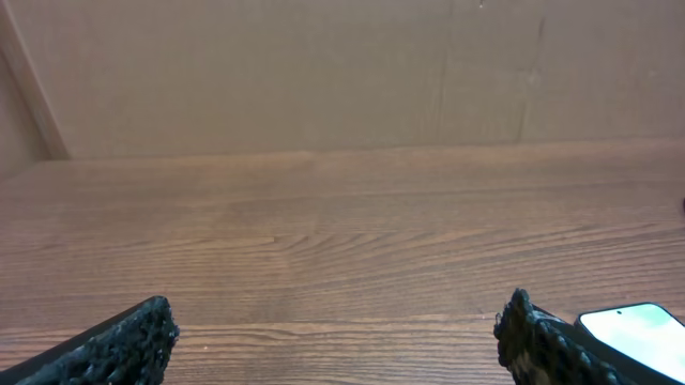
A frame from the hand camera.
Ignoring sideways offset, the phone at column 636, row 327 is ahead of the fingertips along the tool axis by 127 mm.
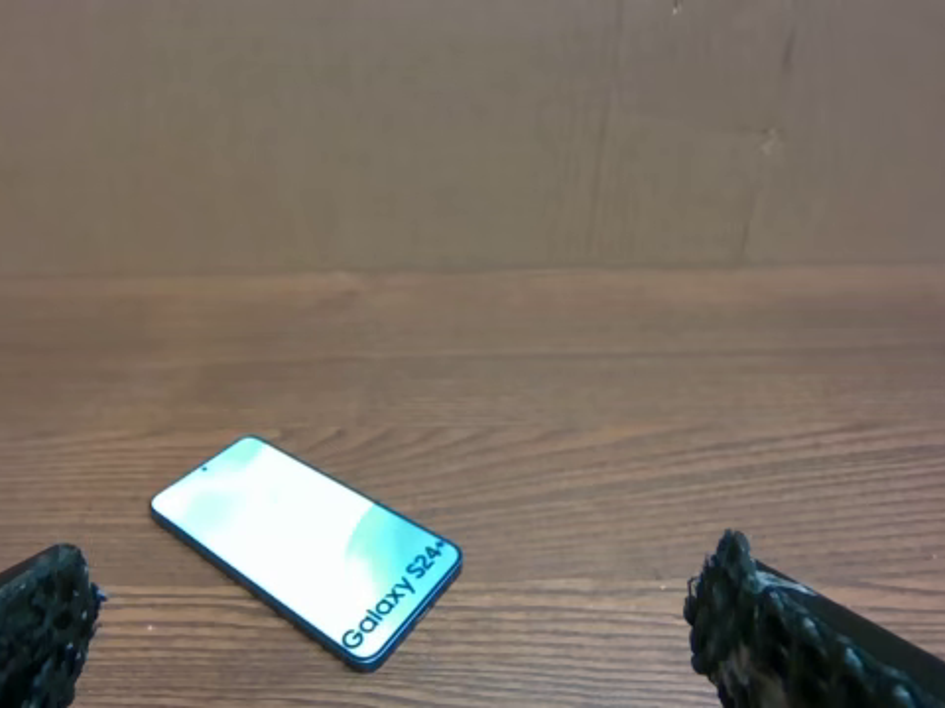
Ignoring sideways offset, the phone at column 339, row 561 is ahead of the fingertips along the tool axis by 156 mm.
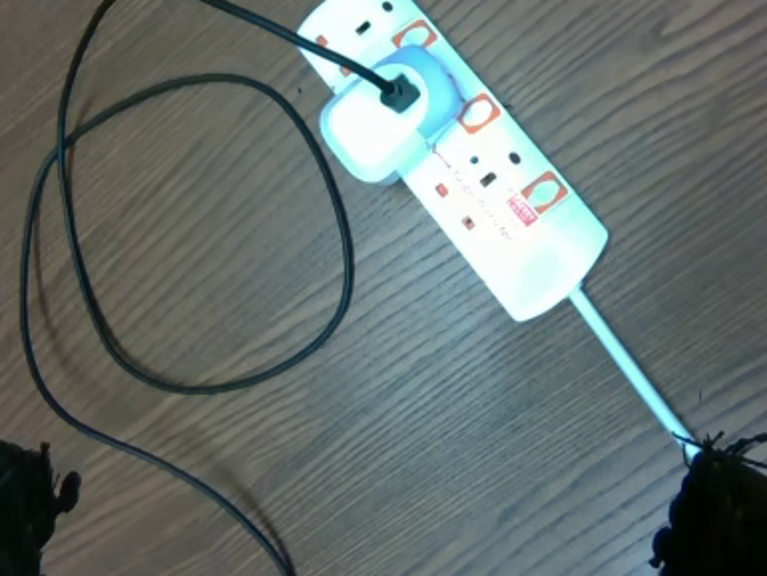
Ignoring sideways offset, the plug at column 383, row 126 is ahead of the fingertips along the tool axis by 240 mm.
